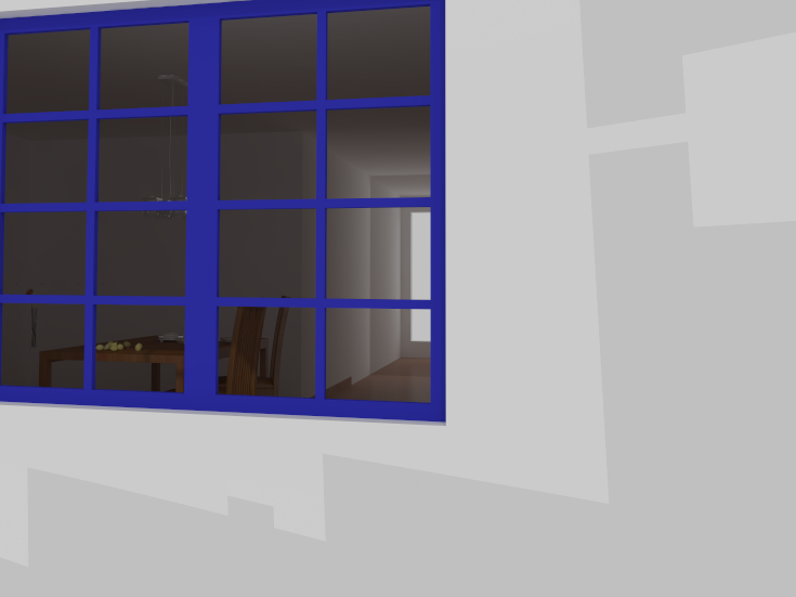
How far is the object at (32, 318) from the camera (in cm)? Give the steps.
Opposite edges: (30, 288), (35, 346)
True size ≈ 36.1 cm
Apparent size = √((35 - 30)² + (346 - 288)²) = 58 px
Focal length ≈ 960 px
Distance = focal length × true size / apparent size = 960 × 36.1 / 58 = 597.5 cm
